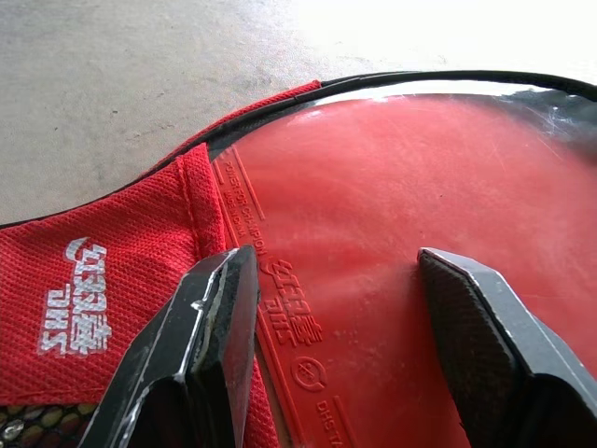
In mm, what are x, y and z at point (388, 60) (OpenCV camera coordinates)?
(41, -71, 157)

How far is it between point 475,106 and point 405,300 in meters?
0.086

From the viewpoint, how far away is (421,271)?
10.5cm

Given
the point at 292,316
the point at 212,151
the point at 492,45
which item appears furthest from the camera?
the point at 492,45

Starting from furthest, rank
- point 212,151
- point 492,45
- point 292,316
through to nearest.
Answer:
point 492,45 > point 212,151 > point 292,316

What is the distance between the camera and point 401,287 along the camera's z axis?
0.338ft

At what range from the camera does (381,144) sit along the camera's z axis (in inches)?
5.05

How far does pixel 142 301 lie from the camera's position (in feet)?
0.297

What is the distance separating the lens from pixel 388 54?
15.9 cm

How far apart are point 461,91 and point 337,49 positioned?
5.6cm

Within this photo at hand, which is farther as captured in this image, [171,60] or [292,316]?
[171,60]

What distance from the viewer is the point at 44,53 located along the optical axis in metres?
0.161

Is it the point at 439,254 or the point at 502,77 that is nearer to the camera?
the point at 439,254

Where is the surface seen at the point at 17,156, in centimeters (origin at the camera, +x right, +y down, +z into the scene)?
(-10.1, -2.5, 13.2)

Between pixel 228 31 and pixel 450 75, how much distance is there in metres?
0.100

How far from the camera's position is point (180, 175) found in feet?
0.358

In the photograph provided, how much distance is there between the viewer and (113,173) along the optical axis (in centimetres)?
12.8

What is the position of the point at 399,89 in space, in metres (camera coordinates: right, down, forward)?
(0.042, -0.054, 0.145)

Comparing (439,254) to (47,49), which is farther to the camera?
(47,49)

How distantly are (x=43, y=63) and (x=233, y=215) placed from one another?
0.401ft

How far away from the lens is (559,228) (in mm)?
114

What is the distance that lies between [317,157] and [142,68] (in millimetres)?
91

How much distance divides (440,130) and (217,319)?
0.352 ft
